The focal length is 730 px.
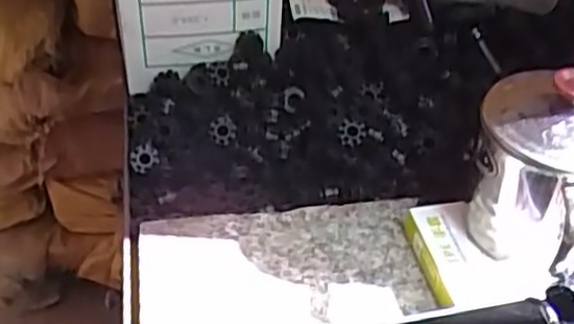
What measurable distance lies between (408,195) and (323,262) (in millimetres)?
80

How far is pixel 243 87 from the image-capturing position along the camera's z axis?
532 millimetres

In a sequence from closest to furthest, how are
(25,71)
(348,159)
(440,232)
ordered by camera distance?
(440,232), (348,159), (25,71)

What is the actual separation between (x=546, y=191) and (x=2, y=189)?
116.9 cm

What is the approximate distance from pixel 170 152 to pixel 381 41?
0.555 feet

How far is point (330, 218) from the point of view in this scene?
0.459 m

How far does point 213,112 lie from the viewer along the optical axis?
51.6cm

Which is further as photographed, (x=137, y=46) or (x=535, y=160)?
(x=137, y=46)

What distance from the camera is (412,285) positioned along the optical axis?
41.8 centimetres

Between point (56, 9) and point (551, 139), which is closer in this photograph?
point (551, 139)

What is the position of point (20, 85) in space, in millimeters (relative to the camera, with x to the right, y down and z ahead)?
(-377, -108, 1042)

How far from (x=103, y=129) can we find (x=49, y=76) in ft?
0.592

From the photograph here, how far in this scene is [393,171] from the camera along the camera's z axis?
0.488m

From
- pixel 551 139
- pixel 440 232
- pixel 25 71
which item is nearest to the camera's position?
pixel 551 139

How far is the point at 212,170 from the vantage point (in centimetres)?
50.3

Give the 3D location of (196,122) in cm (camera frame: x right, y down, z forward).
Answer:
(-6.3, -2.7, 51.6)

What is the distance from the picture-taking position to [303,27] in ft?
1.763

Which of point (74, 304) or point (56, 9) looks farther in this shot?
point (74, 304)

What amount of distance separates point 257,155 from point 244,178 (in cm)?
1.8

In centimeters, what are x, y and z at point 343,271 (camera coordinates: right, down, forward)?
(3.3, 6.3, 42.5)

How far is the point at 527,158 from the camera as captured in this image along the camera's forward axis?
0.355 meters

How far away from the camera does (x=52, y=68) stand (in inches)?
42.87

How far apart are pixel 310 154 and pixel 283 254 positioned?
10.3cm
